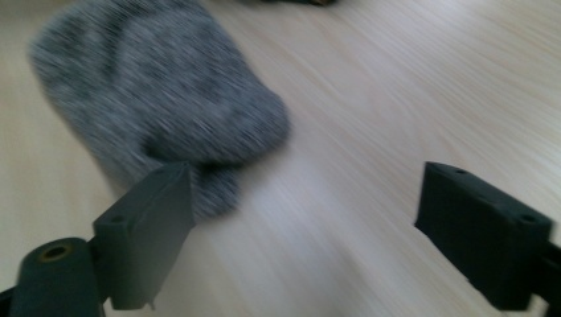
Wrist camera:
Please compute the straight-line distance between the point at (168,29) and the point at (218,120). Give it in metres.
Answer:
0.078
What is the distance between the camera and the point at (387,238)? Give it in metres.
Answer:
0.149
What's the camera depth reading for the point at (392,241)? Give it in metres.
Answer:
0.148
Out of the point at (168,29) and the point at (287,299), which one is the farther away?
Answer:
point at (168,29)
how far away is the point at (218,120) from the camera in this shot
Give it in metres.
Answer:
0.163
